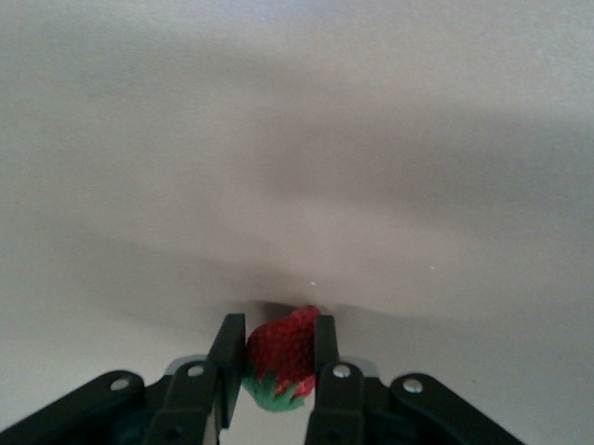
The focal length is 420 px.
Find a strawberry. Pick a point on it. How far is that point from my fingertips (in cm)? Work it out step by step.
Where the fingertips would meet: at (281, 340), depth ≈ 16.4 cm
Strawberry: at (280, 375), depth ≈ 13.8 cm
Ahead = object depth - fingertip depth = 13.8 - 16.4 = -2.6 cm
Right of the fingertips ≈ 0.2 cm
Down from the fingertips ≈ 0.2 cm
Straight-line distance = sqrt(ahead^2 + right^2 + down^2) = sqrt((-2.6)^2 + 0.2^2 + 0.2^2) = 2.6 cm
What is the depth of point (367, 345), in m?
0.173
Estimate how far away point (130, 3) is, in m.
0.141
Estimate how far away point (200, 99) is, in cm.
14.9
